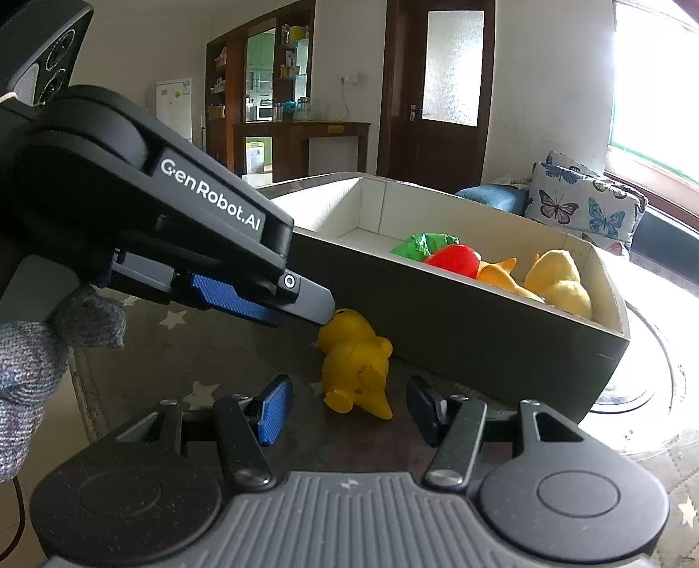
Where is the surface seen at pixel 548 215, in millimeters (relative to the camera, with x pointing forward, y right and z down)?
(1377, 977, -348)

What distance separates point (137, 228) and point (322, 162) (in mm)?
2937

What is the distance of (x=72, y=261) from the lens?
0.250 feet

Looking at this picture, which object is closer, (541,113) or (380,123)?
(541,113)

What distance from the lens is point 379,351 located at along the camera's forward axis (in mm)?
161

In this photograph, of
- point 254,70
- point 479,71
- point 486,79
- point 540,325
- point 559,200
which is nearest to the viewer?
point 540,325

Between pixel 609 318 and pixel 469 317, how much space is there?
4.05 inches

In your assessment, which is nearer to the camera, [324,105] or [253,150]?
[324,105]

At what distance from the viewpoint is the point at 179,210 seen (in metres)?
0.066

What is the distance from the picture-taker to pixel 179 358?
0.641ft

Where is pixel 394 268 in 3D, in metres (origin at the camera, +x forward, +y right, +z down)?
(0.177, 0.024, -0.009)

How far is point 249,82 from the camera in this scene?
372.9 centimetres

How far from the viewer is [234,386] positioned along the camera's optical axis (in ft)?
0.591

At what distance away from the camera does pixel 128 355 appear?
19.0cm

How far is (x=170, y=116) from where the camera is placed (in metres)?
3.192

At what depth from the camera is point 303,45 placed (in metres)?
2.641

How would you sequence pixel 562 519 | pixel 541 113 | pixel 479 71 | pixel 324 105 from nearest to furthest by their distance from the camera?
1. pixel 562 519
2. pixel 541 113
3. pixel 479 71
4. pixel 324 105

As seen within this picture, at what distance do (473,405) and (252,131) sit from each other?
105.84 inches

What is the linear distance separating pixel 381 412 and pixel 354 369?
0.028m

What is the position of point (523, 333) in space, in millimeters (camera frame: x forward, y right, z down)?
(151, 90, 25)

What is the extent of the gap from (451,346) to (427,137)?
2.478m

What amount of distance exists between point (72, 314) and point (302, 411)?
128 mm

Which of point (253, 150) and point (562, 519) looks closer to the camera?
point (562, 519)
